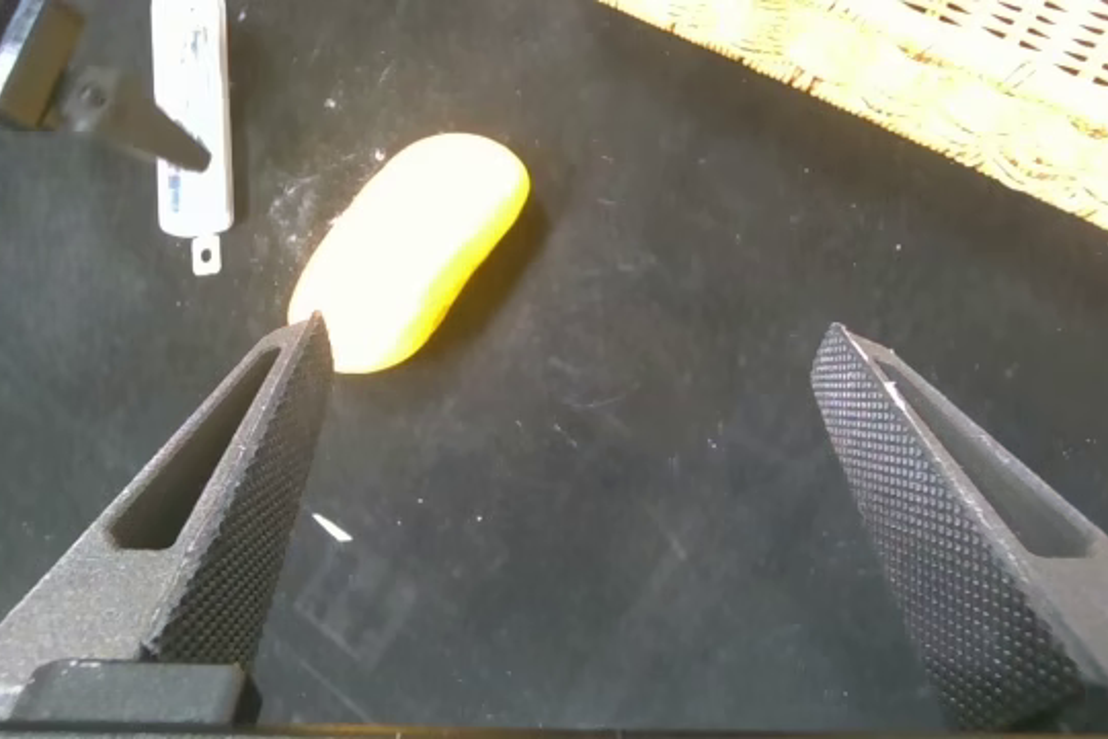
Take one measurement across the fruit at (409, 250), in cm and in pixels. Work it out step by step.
Physical size ~ 6.0 cm
Opposite edges: (350, 206), (462, 289)
Apparent size = sqrt((462 - 350)**2 + (289 - 206)**2) = 139 px
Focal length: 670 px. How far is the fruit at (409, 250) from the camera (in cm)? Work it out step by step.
Distance from the camera = focal length * physical size / apparent size = 670 * 6.0 / 139 = 28.9 cm
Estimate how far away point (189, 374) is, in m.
0.343
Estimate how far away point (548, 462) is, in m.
0.292
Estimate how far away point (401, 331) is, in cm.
27.3
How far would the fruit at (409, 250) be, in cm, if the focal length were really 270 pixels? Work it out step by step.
Distance from the camera = focal length * physical size / apparent size = 270 * 6.0 / 139 = 11.7 cm
